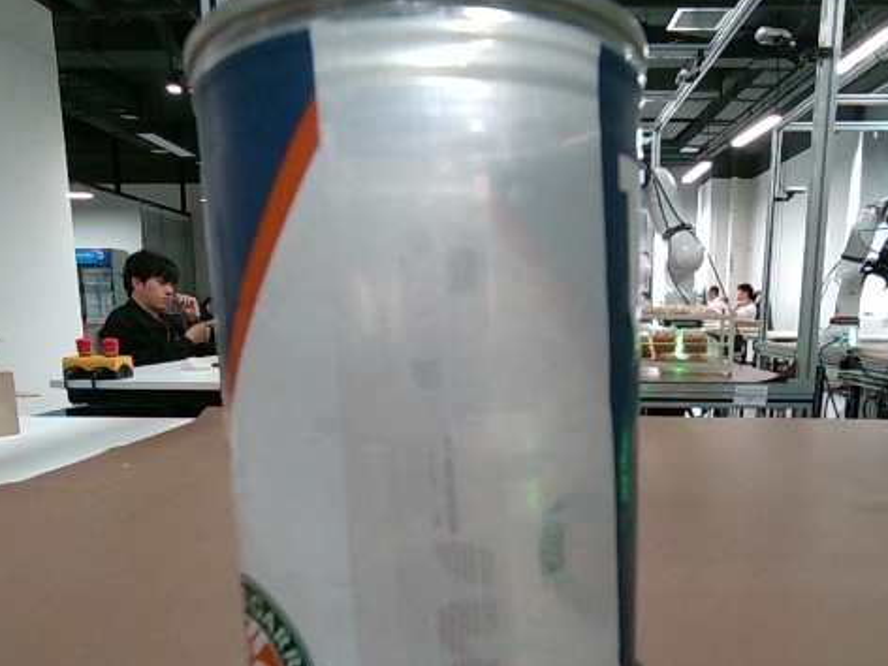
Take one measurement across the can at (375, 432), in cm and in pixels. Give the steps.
Actual size ≈ 5.8 cm
Opposite edges: (228, 432), (633, 432)
Apparent size = 633 - 228 = 405 px
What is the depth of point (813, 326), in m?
1.895
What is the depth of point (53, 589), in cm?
45.6
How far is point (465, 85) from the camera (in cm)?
8.8
